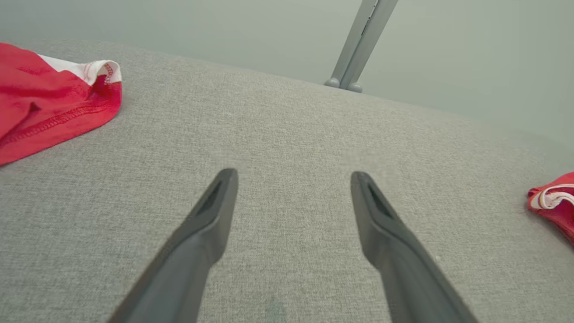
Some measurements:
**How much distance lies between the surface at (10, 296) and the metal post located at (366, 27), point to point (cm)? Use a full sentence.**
The estimated distance from the metal post located at (366, 27) to the surface at (10, 296) is 67.3 centimeters.

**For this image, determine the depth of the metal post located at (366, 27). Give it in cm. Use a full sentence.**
The range from the camera to the metal post located at (366, 27) is 61.2 centimeters.

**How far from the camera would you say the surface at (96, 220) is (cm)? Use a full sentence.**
The surface at (96, 220) sits 15.8 centimeters from the camera.

